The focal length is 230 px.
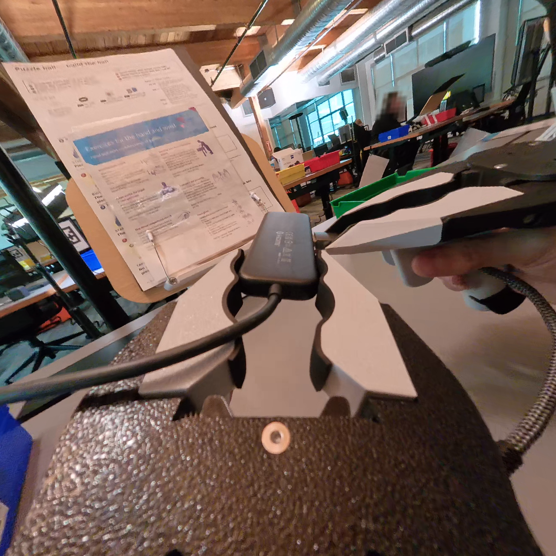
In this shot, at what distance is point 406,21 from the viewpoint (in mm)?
4827

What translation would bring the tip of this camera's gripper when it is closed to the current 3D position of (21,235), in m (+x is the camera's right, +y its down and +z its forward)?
(-1.281, -0.196, 1.013)

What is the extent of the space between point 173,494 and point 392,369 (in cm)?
6.0

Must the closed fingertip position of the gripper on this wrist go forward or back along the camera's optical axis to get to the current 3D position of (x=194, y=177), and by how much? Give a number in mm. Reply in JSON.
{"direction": "forward", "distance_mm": 264}

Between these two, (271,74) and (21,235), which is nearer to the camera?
(21,235)

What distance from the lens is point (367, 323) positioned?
0.084 m

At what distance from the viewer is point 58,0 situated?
8.899ft

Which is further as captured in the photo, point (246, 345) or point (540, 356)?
point (246, 345)

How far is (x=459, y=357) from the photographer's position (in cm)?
22.1

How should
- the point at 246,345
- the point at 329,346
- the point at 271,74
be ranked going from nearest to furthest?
the point at 329,346 < the point at 246,345 < the point at 271,74

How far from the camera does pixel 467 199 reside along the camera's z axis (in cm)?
13.0

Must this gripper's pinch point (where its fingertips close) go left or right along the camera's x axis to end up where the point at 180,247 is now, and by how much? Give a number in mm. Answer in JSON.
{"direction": "left", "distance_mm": 158}

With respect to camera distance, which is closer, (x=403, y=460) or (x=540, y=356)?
(x=403, y=460)

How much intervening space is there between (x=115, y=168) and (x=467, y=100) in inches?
215.59

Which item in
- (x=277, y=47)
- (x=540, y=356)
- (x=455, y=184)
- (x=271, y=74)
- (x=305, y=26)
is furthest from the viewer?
(x=271, y=74)

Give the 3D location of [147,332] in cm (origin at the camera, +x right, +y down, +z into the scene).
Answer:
(-4.5, 1.9, 8.0)

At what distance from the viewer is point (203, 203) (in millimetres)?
411

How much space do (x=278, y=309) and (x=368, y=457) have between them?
34.8 cm

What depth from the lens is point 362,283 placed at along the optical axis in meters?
0.382

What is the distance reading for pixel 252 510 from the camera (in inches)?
1.60

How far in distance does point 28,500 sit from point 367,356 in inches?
14.62

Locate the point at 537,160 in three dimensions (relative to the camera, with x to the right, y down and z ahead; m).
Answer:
(0.149, -0.068, 0.134)

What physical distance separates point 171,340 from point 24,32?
4794 millimetres

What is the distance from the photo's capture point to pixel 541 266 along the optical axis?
0.137 meters

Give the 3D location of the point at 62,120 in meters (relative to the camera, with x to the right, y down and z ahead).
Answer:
(-0.346, -0.254, 0.376)

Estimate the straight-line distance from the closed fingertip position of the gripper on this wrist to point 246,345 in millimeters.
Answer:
219

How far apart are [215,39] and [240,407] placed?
6.644 metres
